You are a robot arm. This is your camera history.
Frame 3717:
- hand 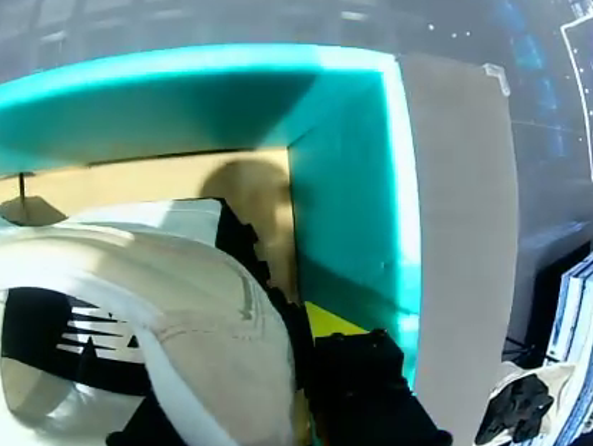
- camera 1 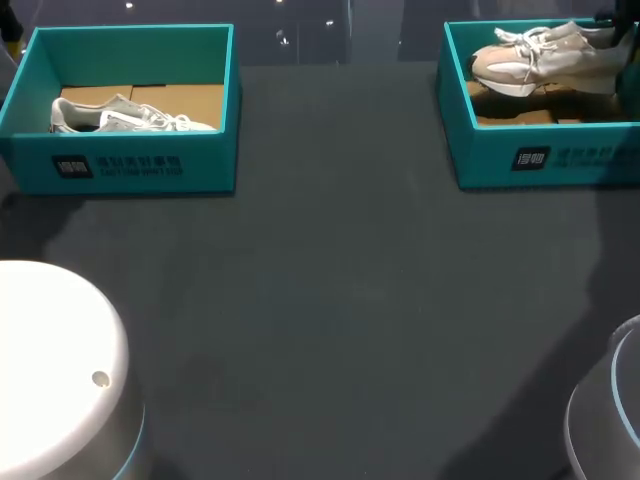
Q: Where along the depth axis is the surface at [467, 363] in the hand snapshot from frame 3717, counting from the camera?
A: 29.3 centimeters.
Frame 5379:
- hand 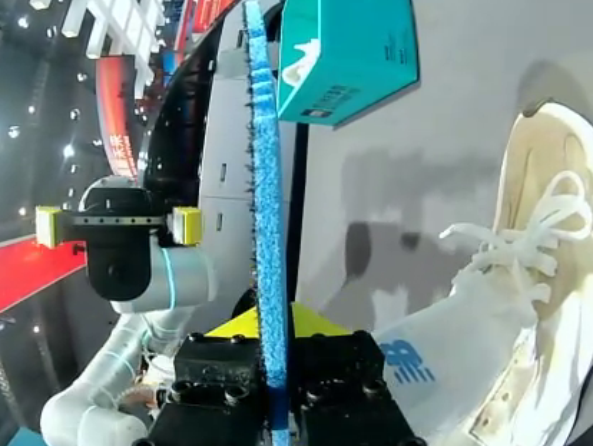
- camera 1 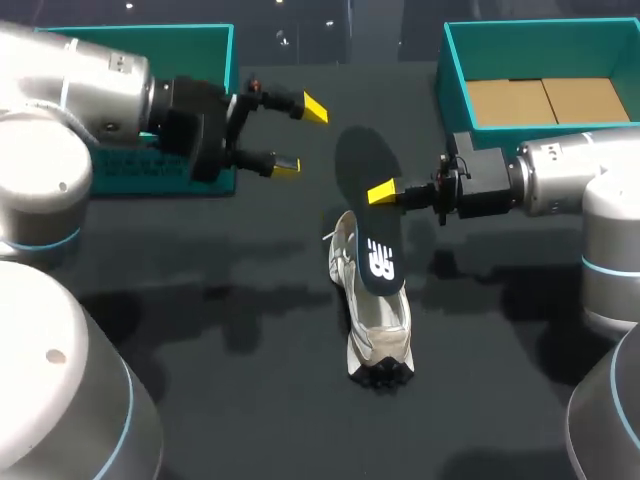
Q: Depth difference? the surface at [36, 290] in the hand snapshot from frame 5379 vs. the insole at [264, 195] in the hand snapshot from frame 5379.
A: 458.0 centimeters.
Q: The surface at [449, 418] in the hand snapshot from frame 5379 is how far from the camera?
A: 9.9 centimeters.
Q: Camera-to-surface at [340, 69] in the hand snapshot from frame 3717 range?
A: 8.2 centimeters.
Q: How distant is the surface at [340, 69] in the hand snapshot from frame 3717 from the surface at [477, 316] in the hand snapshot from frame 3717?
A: 32.0 centimeters.
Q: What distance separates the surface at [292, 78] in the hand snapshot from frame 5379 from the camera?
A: 56.8 centimeters.
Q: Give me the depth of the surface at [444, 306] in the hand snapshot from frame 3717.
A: 27.2 centimeters.
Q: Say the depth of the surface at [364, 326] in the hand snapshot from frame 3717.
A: 12.1 centimeters.
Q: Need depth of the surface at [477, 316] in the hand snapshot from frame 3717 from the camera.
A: 28.8 centimeters.
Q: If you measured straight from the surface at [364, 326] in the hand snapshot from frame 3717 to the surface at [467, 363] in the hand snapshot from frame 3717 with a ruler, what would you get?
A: 27.7 centimeters.
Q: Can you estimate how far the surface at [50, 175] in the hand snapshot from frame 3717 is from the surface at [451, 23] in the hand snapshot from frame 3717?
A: 42.1 centimeters.
